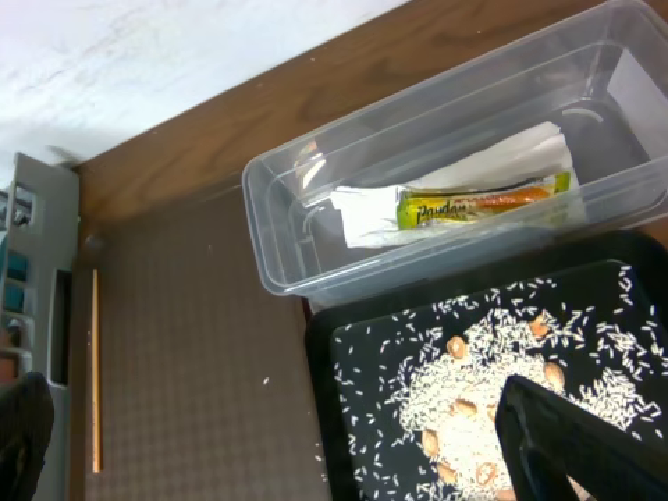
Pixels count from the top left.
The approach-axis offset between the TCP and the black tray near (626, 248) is 24 cm.
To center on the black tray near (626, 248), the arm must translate right.
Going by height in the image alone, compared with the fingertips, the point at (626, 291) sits higher.
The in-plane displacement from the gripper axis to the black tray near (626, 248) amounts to 27 cm to the right and 7 cm down.
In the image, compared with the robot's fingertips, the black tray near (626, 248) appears higher.
